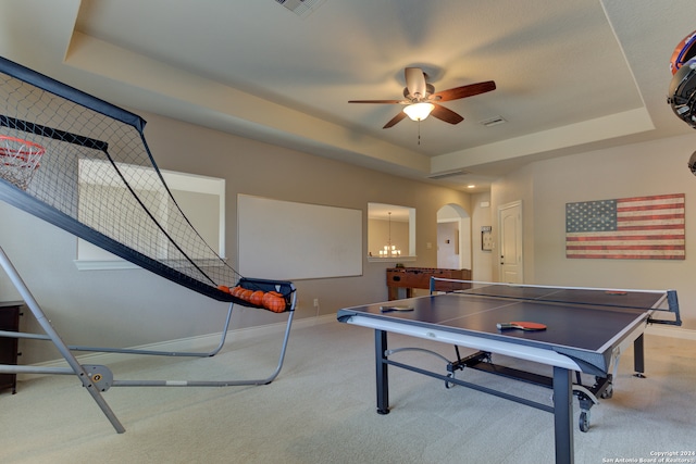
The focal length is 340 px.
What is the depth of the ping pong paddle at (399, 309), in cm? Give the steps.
Edges: (380, 309), (414, 309)
Physical span ≈ 21.3 cm
Span in pixels = 414 − 380 = 34 px
Depth = focal length × physical span ÷ span in pixels = 340 × 21.3 ÷ 34 = 213.0 cm
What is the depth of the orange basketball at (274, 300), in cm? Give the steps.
Edges: (262, 302), (286, 302)
Physical span ≈ 19.1 cm
Span in pixels = 286 − 262 = 24 px
Depth = focal length × physical span ÷ span in pixels = 340 × 19.1 ÷ 24 = 270.6 cm
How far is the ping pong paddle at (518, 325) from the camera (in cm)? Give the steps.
Edges: (496, 325), (547, 326)
Physical span ≈ 22.8 cm
Span in pixels = √((547 − 496)² + (326 − 325)²) = 51 px
Depth = focal length × physical span ÷ span in pixels = 340 × 22.8 ÷ 51 = 152.0 cm
